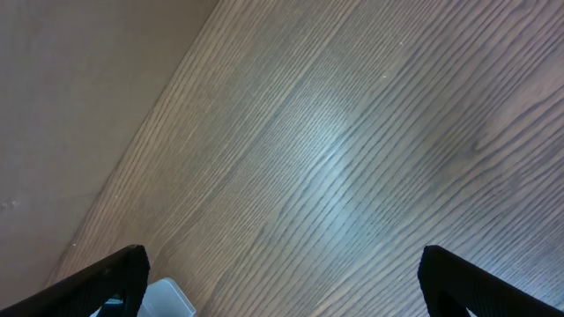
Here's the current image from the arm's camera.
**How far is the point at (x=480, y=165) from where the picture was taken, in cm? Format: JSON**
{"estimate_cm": 30.6}

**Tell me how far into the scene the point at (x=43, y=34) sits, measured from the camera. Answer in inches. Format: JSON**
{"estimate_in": 10.7}

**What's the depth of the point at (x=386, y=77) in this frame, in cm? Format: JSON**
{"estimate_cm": 33.4}

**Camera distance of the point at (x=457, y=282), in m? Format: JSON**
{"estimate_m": 0.074}

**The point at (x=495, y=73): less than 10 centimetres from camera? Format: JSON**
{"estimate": false}

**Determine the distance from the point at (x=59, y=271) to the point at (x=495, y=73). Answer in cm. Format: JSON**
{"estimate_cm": 75.3}

